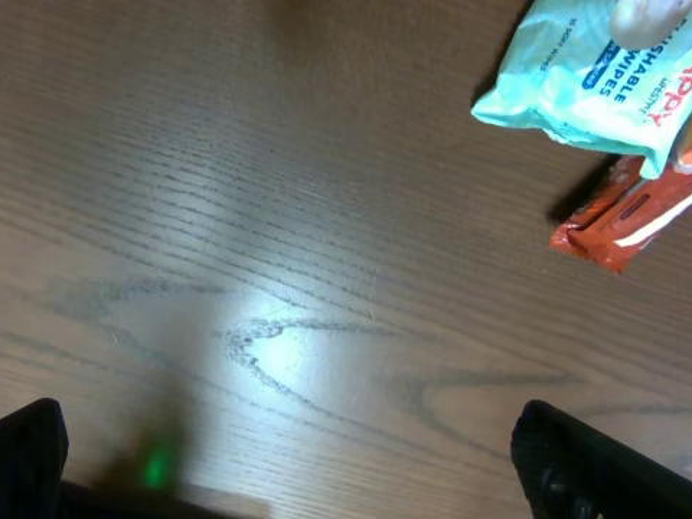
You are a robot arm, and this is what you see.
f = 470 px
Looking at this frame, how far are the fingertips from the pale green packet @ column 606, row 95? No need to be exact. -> 18 cm
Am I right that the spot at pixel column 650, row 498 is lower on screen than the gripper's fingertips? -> yes
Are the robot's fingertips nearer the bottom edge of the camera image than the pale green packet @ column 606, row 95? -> yes
